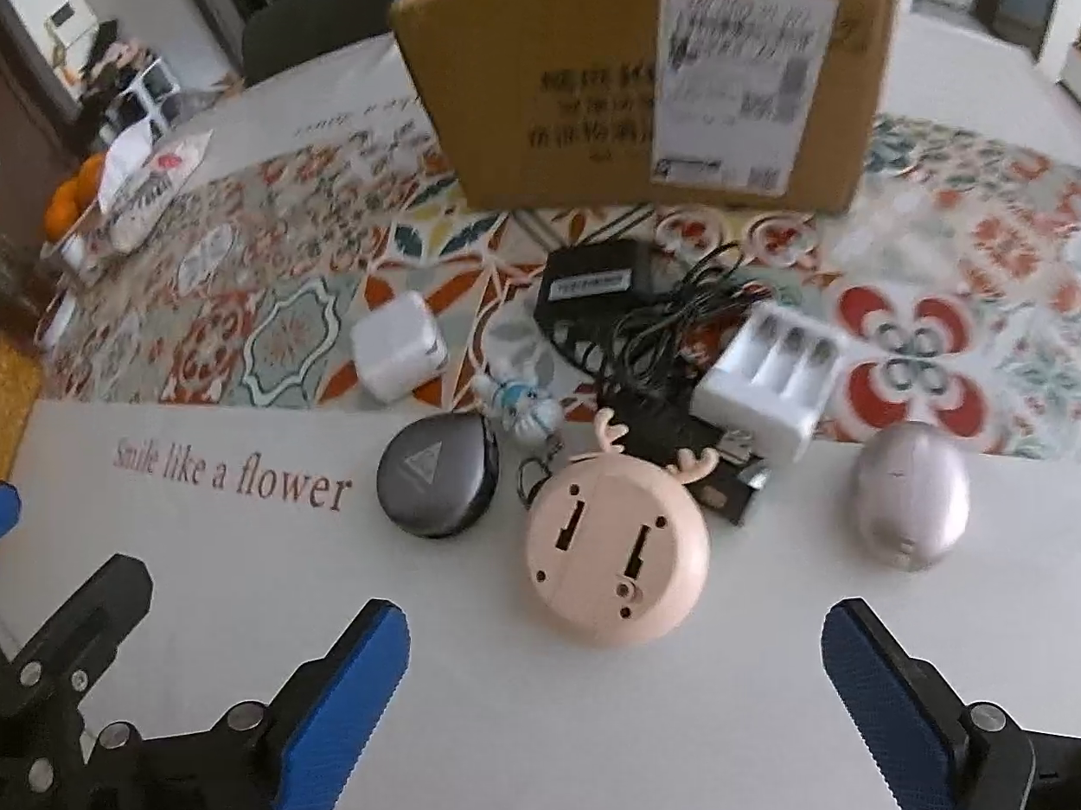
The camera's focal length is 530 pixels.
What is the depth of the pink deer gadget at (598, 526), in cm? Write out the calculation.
Actual span: about 6.9 cm
Edge pixels: (539, 491), (703, 588)
Apparent span = sqrt((703 - 539)^2 + (588 - 491)^2) = 191 px
Depth = focal length * actual span / apparent span = 530 * 6.9 / 191 = 19.1 cm
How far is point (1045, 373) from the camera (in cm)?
21.9
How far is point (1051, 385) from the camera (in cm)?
21.7
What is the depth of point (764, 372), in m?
0.22
